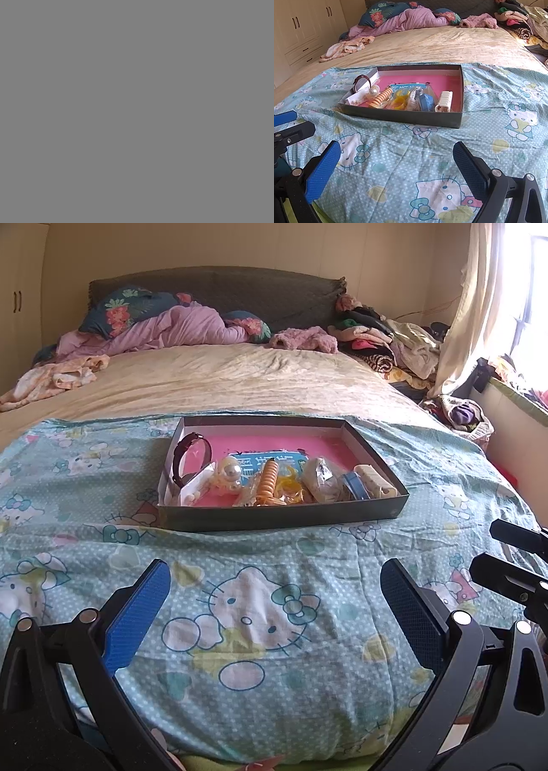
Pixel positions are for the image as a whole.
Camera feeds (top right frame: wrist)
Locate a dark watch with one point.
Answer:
[362, 80]

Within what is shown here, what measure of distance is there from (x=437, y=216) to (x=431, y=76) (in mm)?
381

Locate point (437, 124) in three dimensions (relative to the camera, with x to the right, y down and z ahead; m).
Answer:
(0.052, 0.025, 0.271)

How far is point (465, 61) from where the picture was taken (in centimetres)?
51.5

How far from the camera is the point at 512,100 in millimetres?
289

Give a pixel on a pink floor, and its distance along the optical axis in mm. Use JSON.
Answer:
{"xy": [436, 84], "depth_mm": 396}

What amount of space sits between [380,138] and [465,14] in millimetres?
1981

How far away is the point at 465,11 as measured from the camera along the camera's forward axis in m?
1.439

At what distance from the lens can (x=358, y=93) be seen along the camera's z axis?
35.0cm

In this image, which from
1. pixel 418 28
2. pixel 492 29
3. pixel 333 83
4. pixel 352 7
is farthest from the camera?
pixel 352 7

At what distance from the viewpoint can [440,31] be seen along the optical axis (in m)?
1.066

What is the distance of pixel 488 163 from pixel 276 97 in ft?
3.554

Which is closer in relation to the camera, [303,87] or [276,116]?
[276,116]

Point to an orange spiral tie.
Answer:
(383, 96)

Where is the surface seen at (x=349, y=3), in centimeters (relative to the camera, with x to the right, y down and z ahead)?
(-119.7, -218.8, 201.7)

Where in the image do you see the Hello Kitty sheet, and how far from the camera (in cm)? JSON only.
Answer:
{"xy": [443, 159], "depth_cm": 22.4}

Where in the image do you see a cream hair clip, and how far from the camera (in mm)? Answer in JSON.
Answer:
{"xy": [444, 100], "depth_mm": 268}

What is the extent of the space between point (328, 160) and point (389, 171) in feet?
0.494

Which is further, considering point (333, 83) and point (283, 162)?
point (333, 83)

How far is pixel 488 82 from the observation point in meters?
0.366

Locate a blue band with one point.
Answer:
(426, 99)

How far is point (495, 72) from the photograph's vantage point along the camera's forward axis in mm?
390

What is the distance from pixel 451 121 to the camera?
10.09 inches
